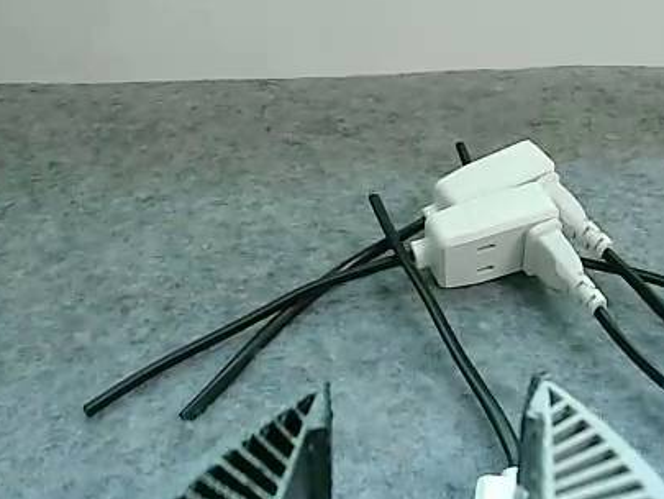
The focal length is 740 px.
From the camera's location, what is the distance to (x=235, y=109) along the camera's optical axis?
0.45 m

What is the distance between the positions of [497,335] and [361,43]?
24.0 cm

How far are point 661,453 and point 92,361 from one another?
202 millimetres

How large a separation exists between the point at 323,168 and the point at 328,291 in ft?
0.33

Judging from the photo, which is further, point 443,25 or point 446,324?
point 443,25

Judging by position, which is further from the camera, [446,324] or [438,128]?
[438,128]

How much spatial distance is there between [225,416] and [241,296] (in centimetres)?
6.3

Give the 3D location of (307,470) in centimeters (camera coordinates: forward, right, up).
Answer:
(12.1, -0.4, -3.6)

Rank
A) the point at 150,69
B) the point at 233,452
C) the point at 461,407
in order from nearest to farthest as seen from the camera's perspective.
the point at 233,452 → the point at 461,407 → the point at 150,69

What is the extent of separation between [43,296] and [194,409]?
100mm

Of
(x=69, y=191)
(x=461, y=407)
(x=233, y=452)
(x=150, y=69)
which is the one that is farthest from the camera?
(x=150, y=69)

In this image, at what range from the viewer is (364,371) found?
10.46 inches

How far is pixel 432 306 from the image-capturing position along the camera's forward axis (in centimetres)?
27.6

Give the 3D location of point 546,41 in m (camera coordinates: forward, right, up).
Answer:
(0.452, 0.131, 0.126)

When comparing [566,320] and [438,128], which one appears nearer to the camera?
[566,320]

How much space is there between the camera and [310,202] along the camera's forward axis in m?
0.36

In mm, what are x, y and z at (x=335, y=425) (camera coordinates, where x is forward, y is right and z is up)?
(247, 1, -60)

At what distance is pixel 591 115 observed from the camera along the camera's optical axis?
410 mm

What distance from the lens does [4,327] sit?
30.0 cm

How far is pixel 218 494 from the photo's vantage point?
10.3 centimetres

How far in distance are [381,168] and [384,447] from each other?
7.02 inches

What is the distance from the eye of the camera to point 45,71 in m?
0.46

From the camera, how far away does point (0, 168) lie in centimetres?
40.4
